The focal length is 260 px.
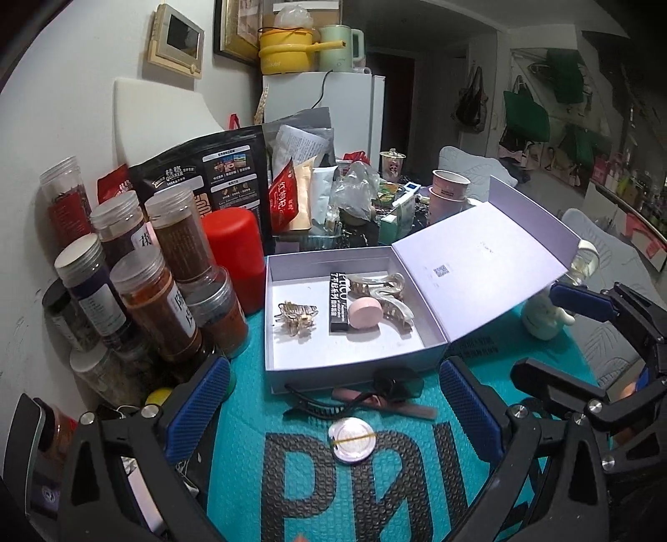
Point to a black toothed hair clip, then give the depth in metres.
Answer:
(328, 407), 0.271 metres

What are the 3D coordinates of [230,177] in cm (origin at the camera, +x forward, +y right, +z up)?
(38.4, -17.1, 17.8)

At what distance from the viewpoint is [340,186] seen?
0.461 metres

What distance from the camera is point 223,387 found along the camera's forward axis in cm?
10.1

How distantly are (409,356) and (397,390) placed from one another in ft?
0.155

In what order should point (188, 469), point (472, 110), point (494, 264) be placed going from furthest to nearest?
point (472, 110) → point (494, 264) → point (188, 469)

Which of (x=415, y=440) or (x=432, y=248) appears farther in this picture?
(x=432, y=248)

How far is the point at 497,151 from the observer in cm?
148.2

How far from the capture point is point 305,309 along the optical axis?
14.33 inches

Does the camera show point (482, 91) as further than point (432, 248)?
Yes

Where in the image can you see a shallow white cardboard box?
(354, 358)

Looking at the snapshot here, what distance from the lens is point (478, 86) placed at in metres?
1.447

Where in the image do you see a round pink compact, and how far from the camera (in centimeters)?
(364, 313), 35.2 centimeters

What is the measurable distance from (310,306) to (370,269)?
157mm

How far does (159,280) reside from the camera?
0.630 feet

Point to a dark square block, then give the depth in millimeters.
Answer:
[396, 381], 257 millimeters

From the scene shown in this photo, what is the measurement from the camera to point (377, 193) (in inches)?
22.98

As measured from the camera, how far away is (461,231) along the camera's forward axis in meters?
0.395

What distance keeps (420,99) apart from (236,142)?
351.0cm

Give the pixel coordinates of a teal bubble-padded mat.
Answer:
(249,450)

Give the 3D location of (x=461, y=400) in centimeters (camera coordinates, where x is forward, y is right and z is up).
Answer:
(8.4, 5.2, -4.7)

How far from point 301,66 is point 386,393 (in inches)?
44.26
